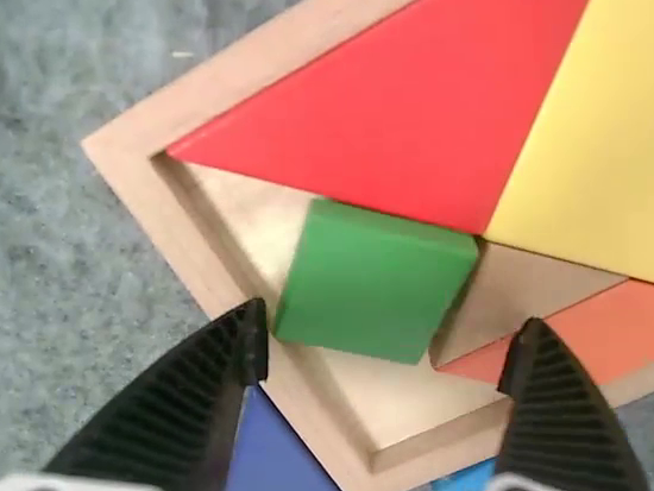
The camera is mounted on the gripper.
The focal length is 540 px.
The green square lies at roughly 12cm from the camera.
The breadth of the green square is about 4cm.
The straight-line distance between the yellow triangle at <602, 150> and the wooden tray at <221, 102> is 8cm.
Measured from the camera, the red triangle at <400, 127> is 11cm away.
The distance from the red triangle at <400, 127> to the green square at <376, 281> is 3cm.
